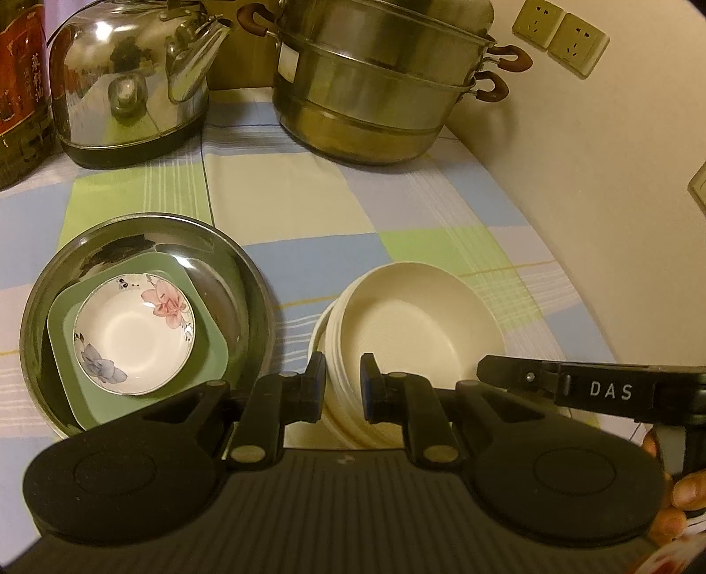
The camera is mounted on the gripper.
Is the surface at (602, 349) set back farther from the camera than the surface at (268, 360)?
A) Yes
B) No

A

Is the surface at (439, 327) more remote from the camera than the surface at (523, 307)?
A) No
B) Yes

A

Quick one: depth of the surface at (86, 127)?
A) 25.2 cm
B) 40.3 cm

A

